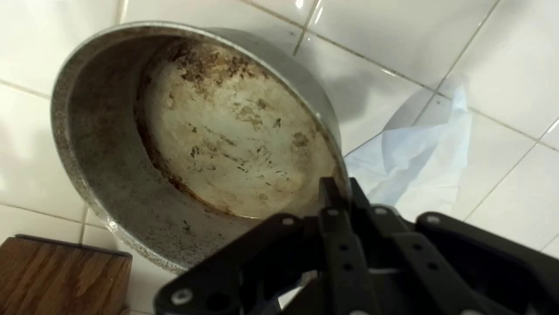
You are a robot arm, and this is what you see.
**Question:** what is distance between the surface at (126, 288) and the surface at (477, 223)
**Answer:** 35.8 centimetres

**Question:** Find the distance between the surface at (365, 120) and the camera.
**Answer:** 25.2 centimetres

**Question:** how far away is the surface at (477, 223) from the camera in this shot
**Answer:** 31.8 centimetres

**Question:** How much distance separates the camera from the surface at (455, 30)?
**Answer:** 22.2 centimetres

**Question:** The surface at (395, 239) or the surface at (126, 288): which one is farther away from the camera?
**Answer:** the surface at (126, 288)

